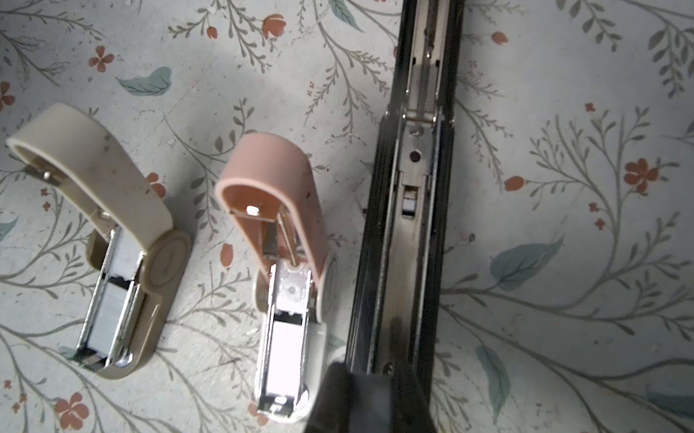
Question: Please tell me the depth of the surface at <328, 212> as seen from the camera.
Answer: 15.6 cm

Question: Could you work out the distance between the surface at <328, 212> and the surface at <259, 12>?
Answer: 9.7 cm

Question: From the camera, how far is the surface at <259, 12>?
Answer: 16.3 cm

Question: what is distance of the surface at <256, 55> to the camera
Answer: 16.3 cm

